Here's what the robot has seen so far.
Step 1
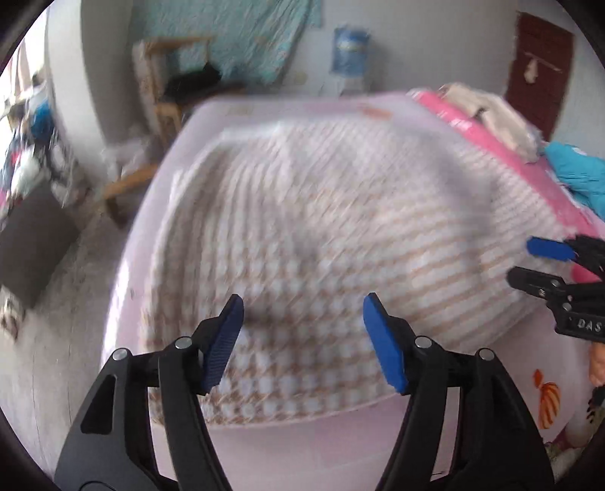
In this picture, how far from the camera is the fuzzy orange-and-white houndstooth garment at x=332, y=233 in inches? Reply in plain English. Depth: 7.0 inches.
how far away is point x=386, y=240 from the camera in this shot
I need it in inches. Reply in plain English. It's about 6.8 inches away.
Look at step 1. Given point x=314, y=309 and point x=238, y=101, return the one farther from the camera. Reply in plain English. Point x=238, y=101 is the farther one.
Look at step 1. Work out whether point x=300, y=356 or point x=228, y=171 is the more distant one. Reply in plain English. My answer is point x=228, y=171.
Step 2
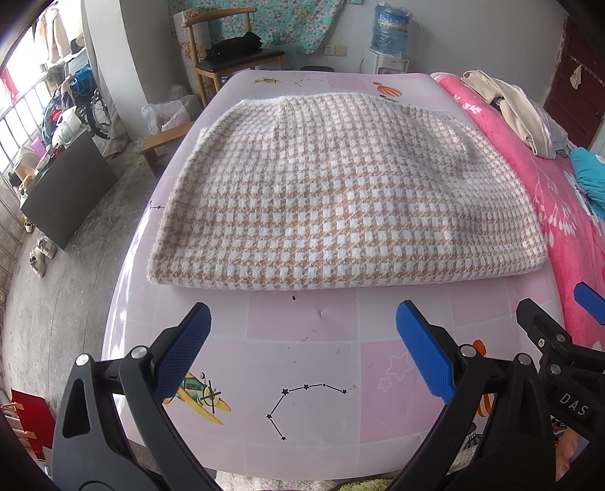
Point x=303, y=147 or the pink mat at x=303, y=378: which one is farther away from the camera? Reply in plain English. Point x=303, y=147, I'd say.
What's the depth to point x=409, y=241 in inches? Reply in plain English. It's about 7.4 inches away.
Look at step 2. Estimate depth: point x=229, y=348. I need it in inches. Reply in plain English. It's 7.2 inches away.
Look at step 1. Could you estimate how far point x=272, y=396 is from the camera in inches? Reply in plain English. Around 4.5 inches.
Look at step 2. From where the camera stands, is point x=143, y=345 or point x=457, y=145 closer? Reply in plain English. Going with point x=143, y=345.
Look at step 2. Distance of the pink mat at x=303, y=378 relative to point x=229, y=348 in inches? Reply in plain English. I'd say 2.7 inches.
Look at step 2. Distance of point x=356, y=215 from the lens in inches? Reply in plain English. I'd estimate 8.0 inches.
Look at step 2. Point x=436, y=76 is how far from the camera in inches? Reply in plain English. Depth: 20.2 inches.
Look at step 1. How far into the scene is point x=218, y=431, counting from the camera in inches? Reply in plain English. Looks like 3.8 inches.
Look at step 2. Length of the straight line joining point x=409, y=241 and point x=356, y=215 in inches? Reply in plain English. The distance is about 2.1 inches.
